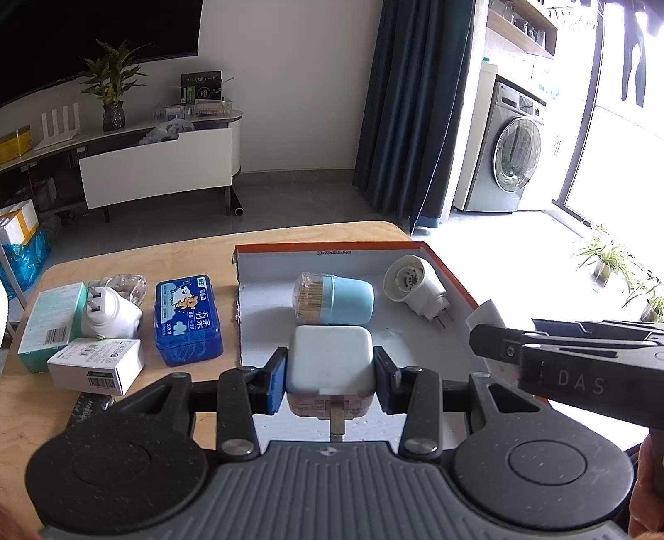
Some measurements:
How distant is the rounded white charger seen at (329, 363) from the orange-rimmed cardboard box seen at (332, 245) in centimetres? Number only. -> 23.0
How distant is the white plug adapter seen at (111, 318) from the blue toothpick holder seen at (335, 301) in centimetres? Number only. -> 20.1
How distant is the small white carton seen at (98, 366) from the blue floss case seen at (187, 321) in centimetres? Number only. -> 9.0
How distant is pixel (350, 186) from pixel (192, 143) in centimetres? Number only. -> 97.7
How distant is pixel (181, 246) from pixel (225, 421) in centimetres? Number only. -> 38.2
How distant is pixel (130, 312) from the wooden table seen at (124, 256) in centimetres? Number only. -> 17.1
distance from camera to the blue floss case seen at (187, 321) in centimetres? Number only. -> 24.6
